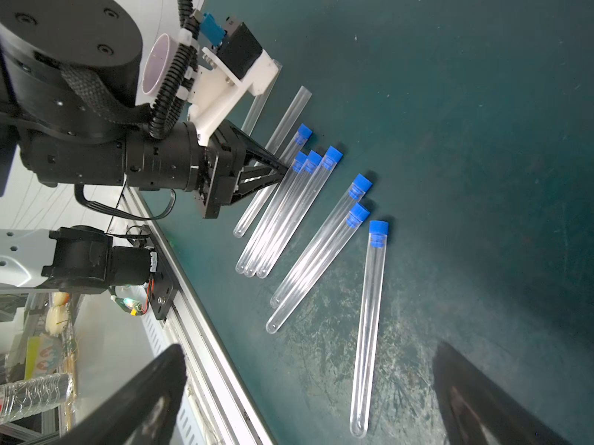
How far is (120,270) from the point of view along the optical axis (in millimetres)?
410

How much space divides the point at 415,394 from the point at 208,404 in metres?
0.250

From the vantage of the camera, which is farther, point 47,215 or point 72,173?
point 47,215

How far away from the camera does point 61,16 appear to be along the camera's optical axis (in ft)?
0.407

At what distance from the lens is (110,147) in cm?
18.1

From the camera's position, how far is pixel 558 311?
0.470ft

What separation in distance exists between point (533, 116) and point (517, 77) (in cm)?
3.2

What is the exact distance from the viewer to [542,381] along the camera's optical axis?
0.143 metres

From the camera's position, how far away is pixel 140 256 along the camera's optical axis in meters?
0.433

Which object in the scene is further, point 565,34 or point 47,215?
point 47,215

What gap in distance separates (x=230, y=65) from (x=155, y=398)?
0.625 ft

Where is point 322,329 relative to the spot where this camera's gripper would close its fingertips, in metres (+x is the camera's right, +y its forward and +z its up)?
(0.021, 0.142, -0.045)

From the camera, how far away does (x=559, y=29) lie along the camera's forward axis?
16.3 cm

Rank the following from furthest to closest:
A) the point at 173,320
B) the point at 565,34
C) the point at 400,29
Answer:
the point at 173,320
the point at 400,29
the point at 565,34

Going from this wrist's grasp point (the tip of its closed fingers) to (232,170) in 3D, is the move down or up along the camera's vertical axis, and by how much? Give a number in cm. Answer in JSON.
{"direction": "up", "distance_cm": 9.1}

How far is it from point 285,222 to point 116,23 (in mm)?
201

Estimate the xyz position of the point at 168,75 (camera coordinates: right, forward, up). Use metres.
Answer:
(-0.086, 0.170, 0.093)

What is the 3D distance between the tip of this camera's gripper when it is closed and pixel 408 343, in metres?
0.130

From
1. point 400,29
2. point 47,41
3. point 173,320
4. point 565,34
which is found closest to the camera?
point 47,41

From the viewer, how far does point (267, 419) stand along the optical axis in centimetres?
26.0

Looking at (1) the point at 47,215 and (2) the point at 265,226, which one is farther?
(1) the point at 47,215

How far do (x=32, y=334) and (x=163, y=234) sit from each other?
2.401 feet

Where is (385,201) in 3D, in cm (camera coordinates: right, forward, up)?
(7.9, 22.0, 1.8)

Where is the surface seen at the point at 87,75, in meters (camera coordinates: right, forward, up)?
(-0.108, 0.131, 0.071)

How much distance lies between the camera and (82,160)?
0.179 metres

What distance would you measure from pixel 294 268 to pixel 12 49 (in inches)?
9.19

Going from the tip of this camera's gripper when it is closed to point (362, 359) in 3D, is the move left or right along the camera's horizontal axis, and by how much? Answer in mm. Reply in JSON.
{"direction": "right", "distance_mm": 51}
